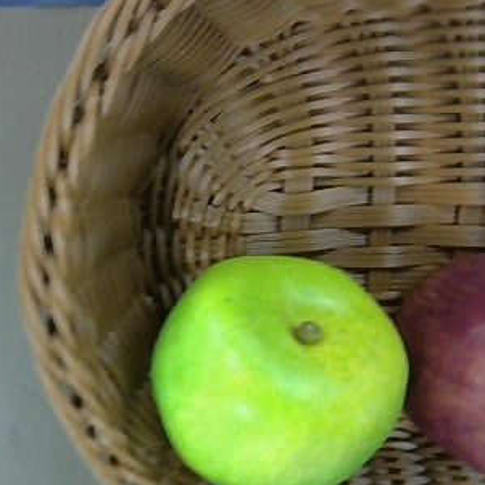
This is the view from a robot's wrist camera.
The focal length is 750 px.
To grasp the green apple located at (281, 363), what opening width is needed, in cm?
7.9 centimetres
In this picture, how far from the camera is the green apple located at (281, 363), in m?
0.228 metres
